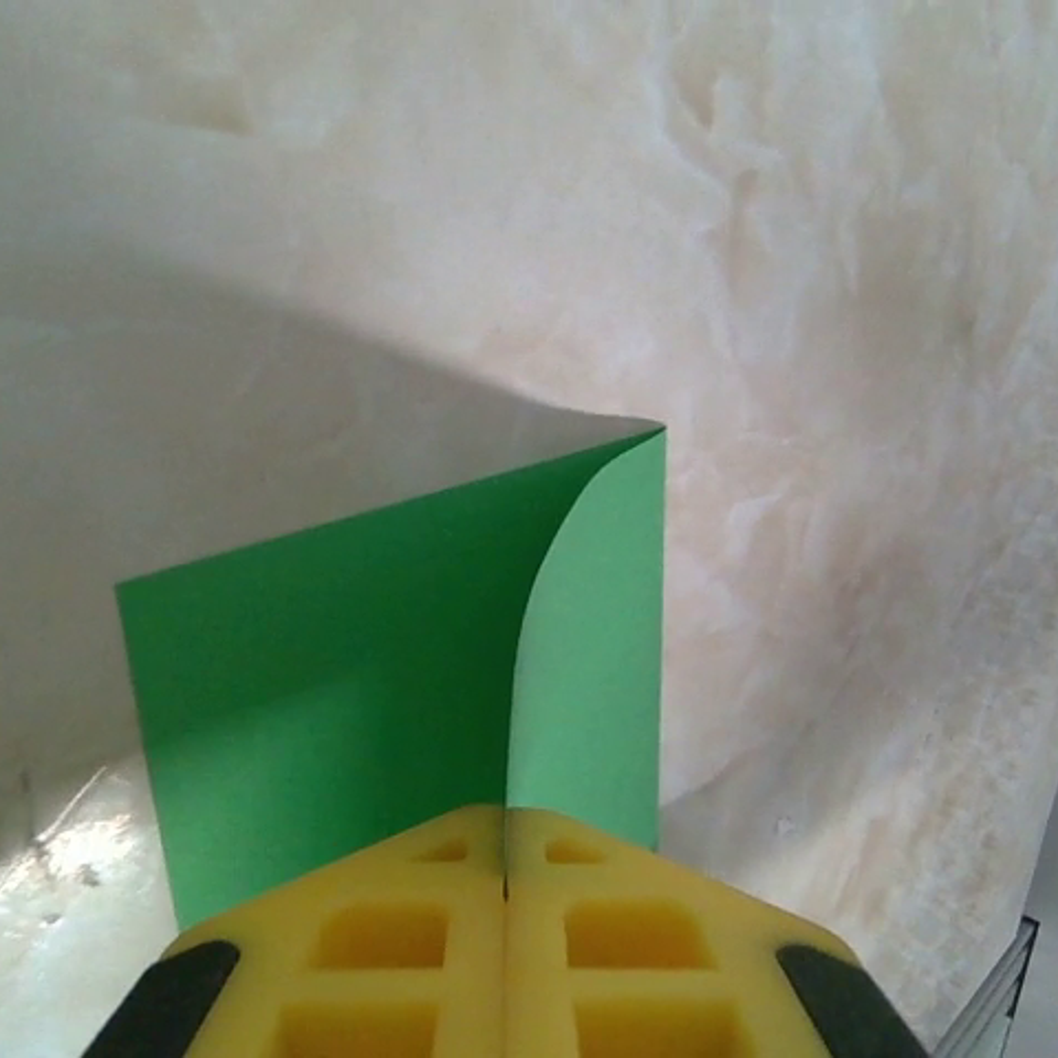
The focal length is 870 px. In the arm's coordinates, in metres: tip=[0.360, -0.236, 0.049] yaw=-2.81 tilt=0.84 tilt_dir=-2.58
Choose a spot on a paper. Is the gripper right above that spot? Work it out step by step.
Paper: at (362, 664)
Where the gripper would land: (327, 747)
Gap right in the picture ≈ 0.006 m
Gap up in the picture ≈ 0.009 m
Picture right, in the arm's axes = (cos(yaw), sin(yaw)) = (cos(-2.81), sin(-2.81)) = (-0.946, -0.326)
Picture up, in the arm's axes = (-sin(yaw), cos(yaw)) = (0.326, -0.946)
Move = gap right × picture right + gap up × picture up = 0.006 × (-0.946, -0.326) + 0.009 × (0.326, -0.946) = (-0.003, -0.010) m
Goal = tip + move = (0.360, -0.236) + (-0.003, -0.010) = (0.357, -0.246) m
Length of the move = √((-0.003)² + (-0.010)²) = 0.010 m
Lined up (within 0.02 m)? 0.010 < 0.02, so yes
